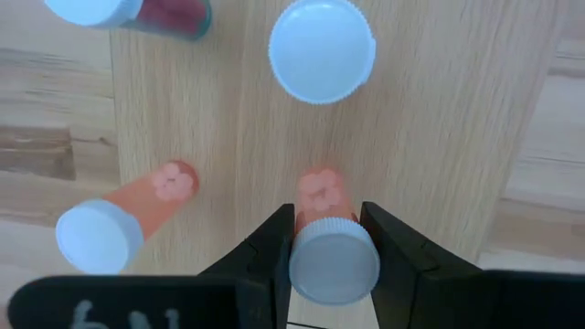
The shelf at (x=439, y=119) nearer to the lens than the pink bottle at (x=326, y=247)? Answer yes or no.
No.
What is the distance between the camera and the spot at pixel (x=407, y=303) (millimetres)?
68 millimetres.
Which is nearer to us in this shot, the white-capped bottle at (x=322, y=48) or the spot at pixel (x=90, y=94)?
The white-capped bottle at (x=322, y=48).
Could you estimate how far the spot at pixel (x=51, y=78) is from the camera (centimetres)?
19.5 centimetres.
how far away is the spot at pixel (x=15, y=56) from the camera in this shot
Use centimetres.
19.3 centimetres.
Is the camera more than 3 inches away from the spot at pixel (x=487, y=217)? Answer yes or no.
Yes.
